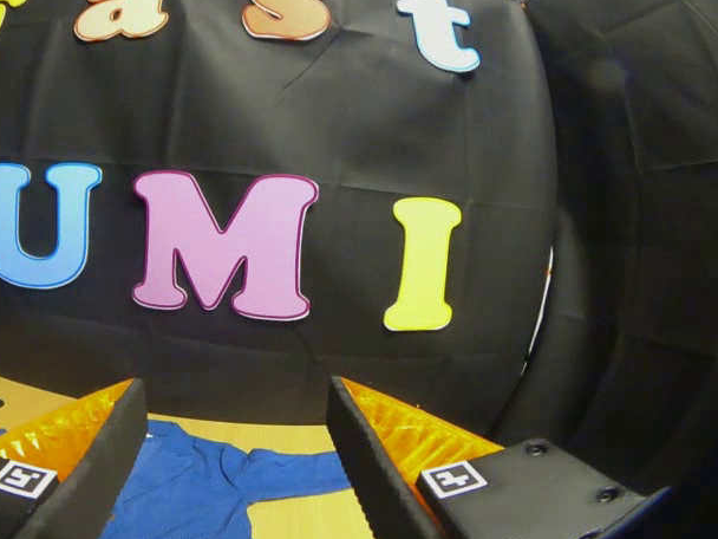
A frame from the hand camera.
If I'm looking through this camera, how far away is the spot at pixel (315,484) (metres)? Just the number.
0.598
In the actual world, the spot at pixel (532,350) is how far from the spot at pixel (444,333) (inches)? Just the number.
12.4
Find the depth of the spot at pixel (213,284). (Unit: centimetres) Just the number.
68.3
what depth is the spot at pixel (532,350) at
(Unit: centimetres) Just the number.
93.0
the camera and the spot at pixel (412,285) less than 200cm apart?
Yes.
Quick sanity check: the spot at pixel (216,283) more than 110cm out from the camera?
No.
